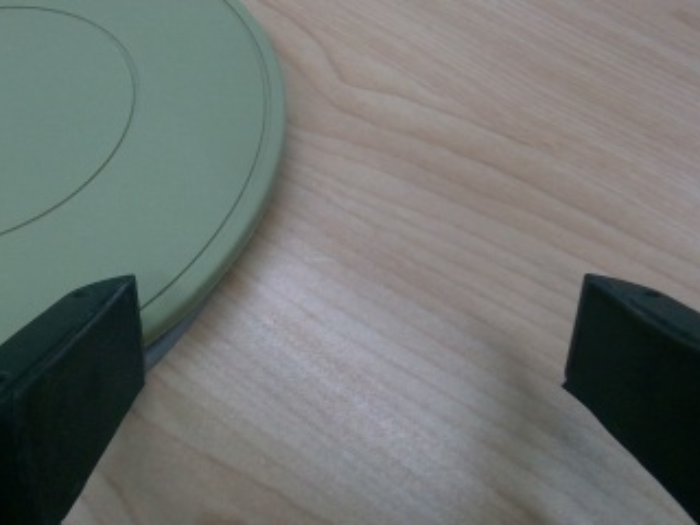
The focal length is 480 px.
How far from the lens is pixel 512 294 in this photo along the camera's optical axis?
124 millimetres

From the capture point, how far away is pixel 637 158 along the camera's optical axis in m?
0.148

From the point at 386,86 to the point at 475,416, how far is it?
102mm

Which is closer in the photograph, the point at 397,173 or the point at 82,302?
the point at 82,302

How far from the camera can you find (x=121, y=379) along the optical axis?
0.076m

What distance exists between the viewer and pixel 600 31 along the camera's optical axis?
17.4cm

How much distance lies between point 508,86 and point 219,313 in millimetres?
116

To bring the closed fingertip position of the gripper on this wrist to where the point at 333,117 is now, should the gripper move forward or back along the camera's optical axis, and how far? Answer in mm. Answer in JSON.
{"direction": "forward", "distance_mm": 32}

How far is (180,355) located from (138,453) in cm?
2.3

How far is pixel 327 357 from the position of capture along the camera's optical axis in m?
0.112

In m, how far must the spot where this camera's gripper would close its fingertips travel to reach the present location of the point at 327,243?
0.019

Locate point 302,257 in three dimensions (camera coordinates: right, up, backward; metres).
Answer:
(-0.012, 0.001, -0.123)

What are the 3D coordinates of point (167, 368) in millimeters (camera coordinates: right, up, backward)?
(-42, -25, -107)

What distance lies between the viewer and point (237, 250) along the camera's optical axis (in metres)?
0.115

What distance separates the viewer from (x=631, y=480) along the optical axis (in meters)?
0.106

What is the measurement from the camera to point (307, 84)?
5.92 inches

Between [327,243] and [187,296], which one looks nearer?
[187,296]

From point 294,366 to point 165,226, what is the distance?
4.6cm

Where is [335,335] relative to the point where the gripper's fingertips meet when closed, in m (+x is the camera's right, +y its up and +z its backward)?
(-0.004, -0.009, -0.002)

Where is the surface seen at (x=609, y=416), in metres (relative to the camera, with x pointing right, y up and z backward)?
(0.043, -0.026, -0.083)

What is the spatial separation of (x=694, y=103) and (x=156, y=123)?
167 millimetres

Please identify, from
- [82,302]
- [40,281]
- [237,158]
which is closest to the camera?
[82,302]

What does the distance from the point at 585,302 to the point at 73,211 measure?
4.21 inches

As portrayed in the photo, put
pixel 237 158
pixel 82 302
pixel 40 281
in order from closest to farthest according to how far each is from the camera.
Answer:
1. pixel 82 302
2. pixel 40 281
3. pixel 237 158

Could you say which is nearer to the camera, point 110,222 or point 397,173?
point 110,222

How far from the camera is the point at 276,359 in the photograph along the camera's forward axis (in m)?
0.110

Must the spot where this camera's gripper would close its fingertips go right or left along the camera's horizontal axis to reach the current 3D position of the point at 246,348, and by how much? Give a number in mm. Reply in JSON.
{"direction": "left", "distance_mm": 25}
